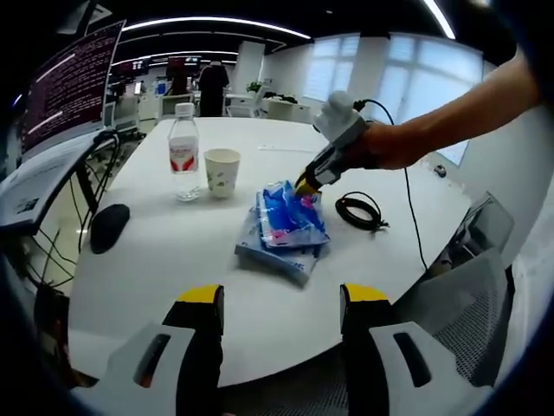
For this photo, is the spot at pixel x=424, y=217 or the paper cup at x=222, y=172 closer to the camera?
paper cup at x=222, y=172

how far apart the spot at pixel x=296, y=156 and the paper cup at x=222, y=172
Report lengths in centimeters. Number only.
35.8

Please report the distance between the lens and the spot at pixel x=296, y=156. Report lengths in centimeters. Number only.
60.2

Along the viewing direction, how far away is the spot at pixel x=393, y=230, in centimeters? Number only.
35.8

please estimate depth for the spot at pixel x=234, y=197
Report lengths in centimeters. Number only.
35.0

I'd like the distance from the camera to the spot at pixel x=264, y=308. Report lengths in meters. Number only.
0.187

